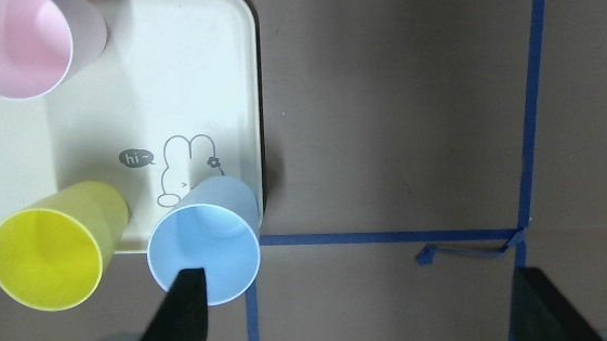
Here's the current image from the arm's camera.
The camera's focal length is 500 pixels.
Is the pink cup still farther away than 10cm along the line the tool tip is pointing?
yes

Could you work out how far sideways the hand has to go to line up with the pink cup? Give it in centimetres.
23.0cm left

In the wrist camera image, does the gripper need to move up or down to point straight at the pink cup?
up

